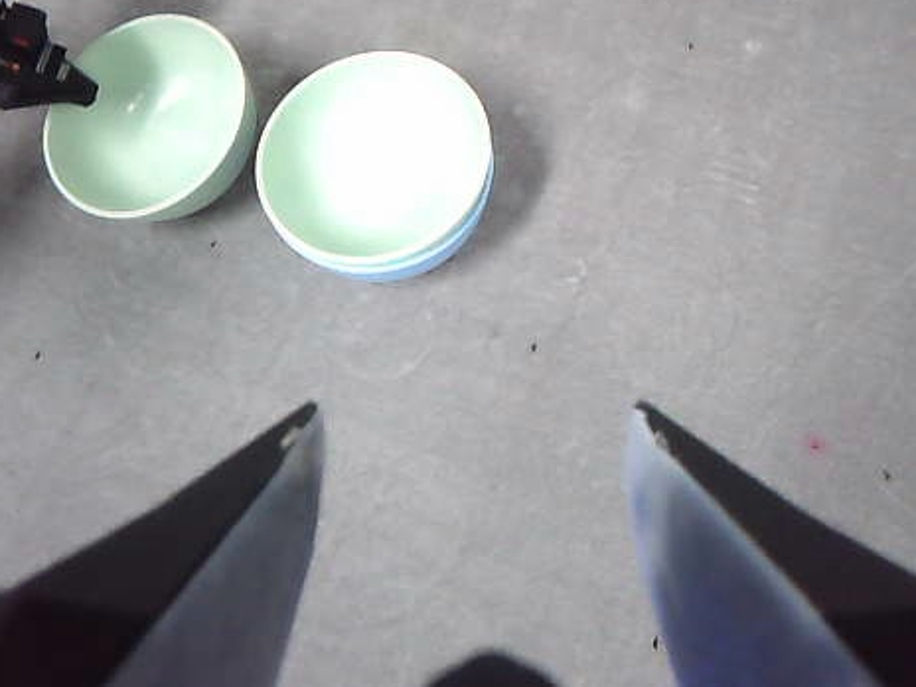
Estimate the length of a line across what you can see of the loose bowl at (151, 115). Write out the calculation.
Actual size: about 12.7 cm
Opposite edges: (46, 117), (255, 117)
Apparent size = 255 - 46 = 209 px
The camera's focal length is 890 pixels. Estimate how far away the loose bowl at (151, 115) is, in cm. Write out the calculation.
Depth = focal length * actual size / apparent size = 890 * 12.7 / 209 = 54.1 cm
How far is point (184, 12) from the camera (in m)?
0.647
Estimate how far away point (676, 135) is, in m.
0.566
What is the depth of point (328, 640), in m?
0.455
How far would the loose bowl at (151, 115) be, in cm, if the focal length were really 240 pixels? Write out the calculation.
Depth = focal length * actual size / apparent size = 240 * 12.7 / 209 = 14.6 cm
